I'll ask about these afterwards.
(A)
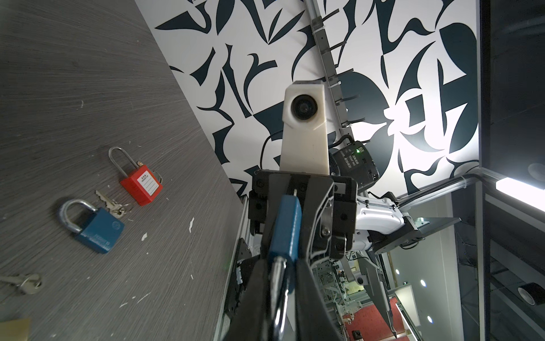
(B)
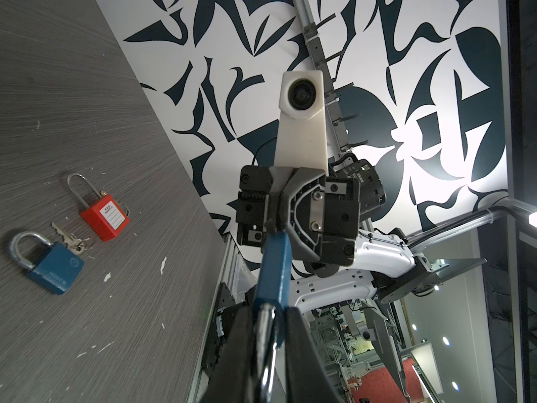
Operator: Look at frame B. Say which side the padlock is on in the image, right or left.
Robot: left
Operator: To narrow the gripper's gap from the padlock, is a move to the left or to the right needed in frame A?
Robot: left
